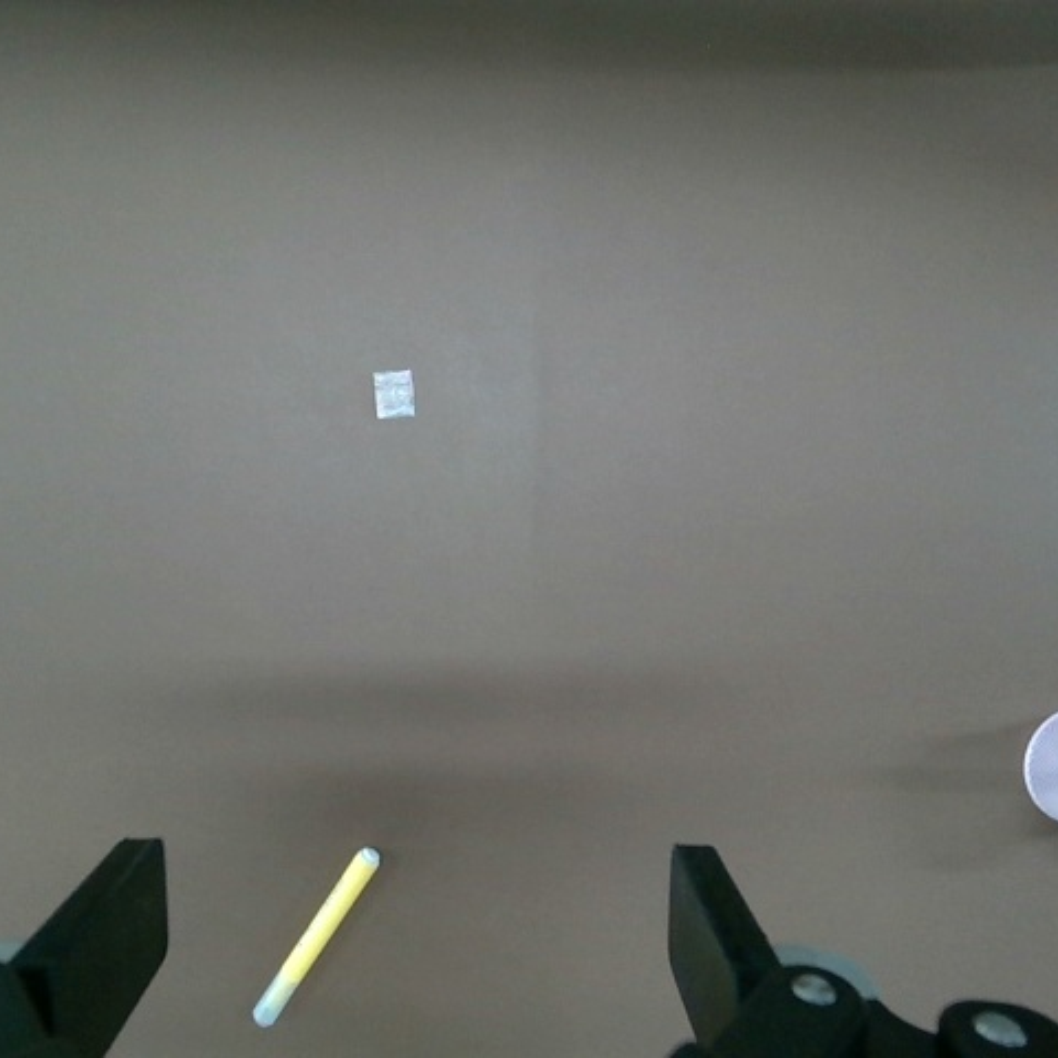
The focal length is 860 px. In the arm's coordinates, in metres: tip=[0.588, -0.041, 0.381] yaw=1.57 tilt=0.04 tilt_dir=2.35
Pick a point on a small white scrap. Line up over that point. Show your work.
Small white scrap: at (395, 397)
Going straight down, the gripper lands at: (442, 599)
Gap right in the picture ≈ -0.027 m
Gap up in the picture ≈ 0.130 m
Picture right, in the arm's axes = (cos(yaw), sin(yaw)) = (cos(1.57), sin(1.57)) = (0.001, 1.000)
Picture up, in the arm's axes = (-sin(yaw), cos(yaw)) = (-1.000, 0.001)
Move = gap right · picture right + gap up · picture up = -0.027 · (0.001, 1.000) + 0.130 · (-1.000, 0.001) = (-0.130, -0.027) m
New position = tip + move = (0.588, -0.041) + (-0.130, -0.027) = (0.458, -0.068) m
Distance to move = √((-0.130)² + (-0.027)²) = 0.133 m
Lined up to begin with (within 0.02 m)? 0.133 ≥ 0.02, so no
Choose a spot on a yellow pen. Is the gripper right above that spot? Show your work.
Yellow pen: at (314, 940)
Going straight down, the gripper lands at: (442, 599)
Gap right in the picture ≈ -0.089 m
Gap up in the picture ≈ -0.218 m
Picture right, in the arm's axes = (cos(yaw), sin(yaw)) = (cos(1.57), sin(1.57)) = (0.001, 1.000)
Picture up, in the arm's axes = (-sin(yaw), cos(yaw)) = (-1.000, 0.001)
Move = gap right · picture right + gap up · picture up = -0.089 · (0.001, 1.000) + (-0.218) · (-1.000, 0.001) = (0.218, -0.089) m
New position = tip + move = (0.588, -0.041) + (0.218, -0.089) = (0.806, -0.130) m
Distance to move = √(0.218² + (-0.089)²) = 0.235 m
Lined up (within 0.02 m)? 0.235 ≥ 0.02, so no
